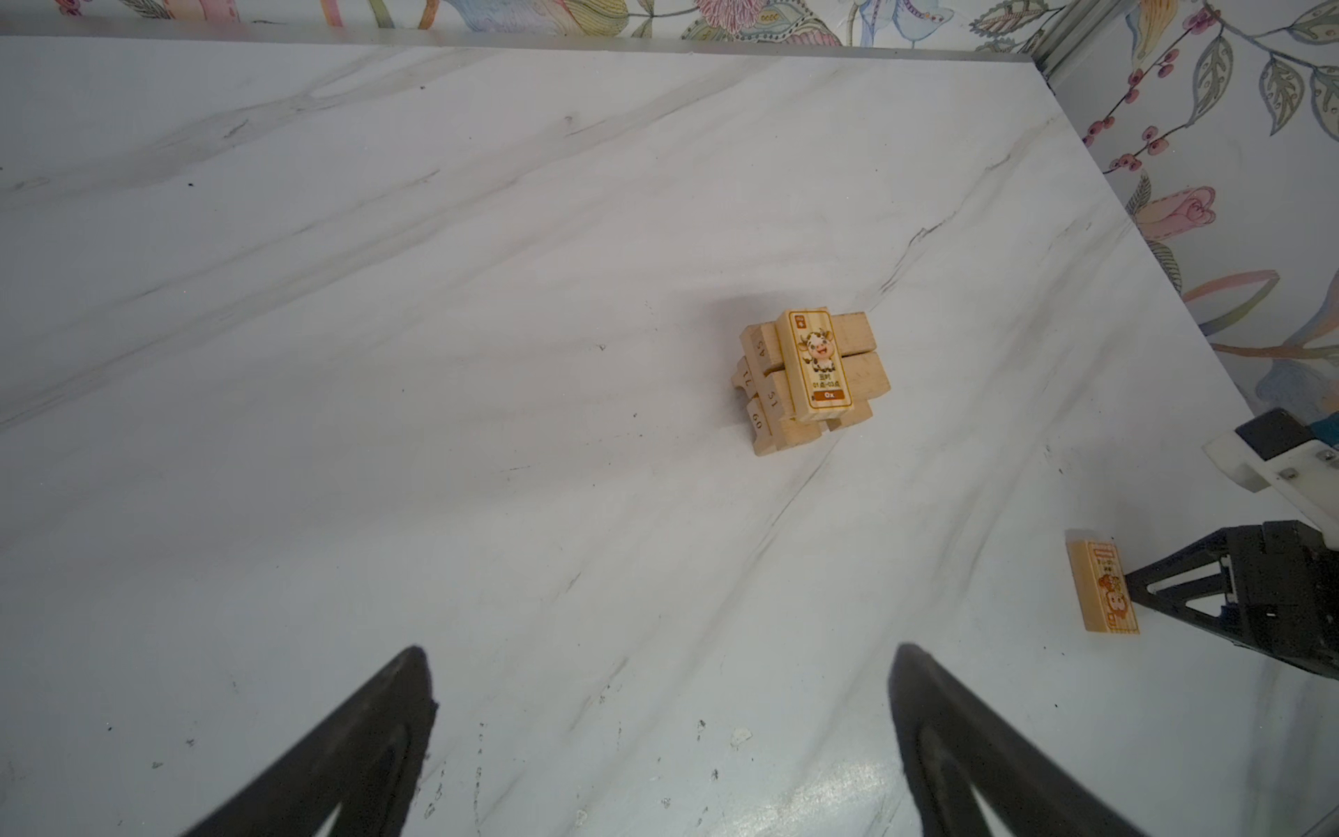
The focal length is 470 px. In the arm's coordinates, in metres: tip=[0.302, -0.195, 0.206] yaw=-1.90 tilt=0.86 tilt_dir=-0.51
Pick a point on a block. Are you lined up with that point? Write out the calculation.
Block: pixel (820, 393)
Spot straight below the gripper: (588, 633)
Gap right in the picture ~ 0.114 m
Gap up in the picture ~ 0.114 m
Picture right, in the arm's axes = (cos(yaw), sin(yaw)) = (cos(-1.90), sin(-1.90)) = (-0.323, -0.946)
Picture up, in the arm's axes = (-sin(yaw), cos(yaw)) = (0.946, -0.323)
Move = gap right * picture right + gap up * picture up = 0.114 * (-0.323, -0.946) + 0.114 * (0.946, -0.323) = (0.071, -0.145) m
Goal = tip + move = (0.302, -0.195) + (0.071, -0.145) = (0.373, -0.340) m
Length of the move = sqrt(0.071**2 + (-0.145)**2) = 0.161 m
Lined up (within 0.02 m)? 0.161 >= 0.02, so no
